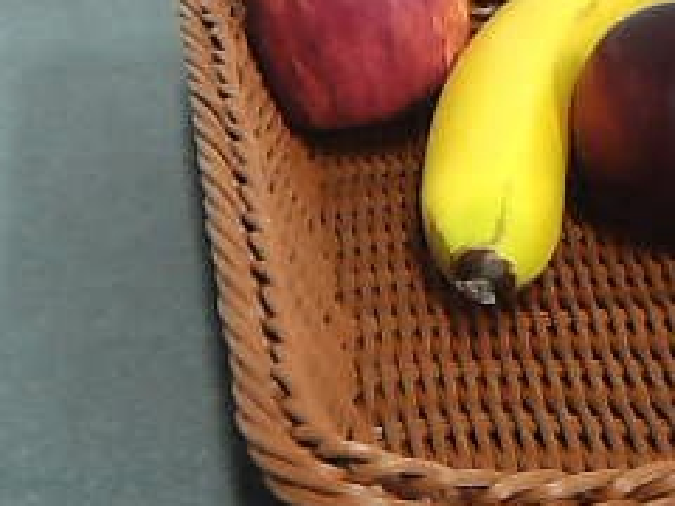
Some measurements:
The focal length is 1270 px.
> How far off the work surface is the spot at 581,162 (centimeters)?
3.1 cm.
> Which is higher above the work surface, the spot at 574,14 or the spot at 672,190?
The spot at 574,14.
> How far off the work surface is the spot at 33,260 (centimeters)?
0.0 cm.
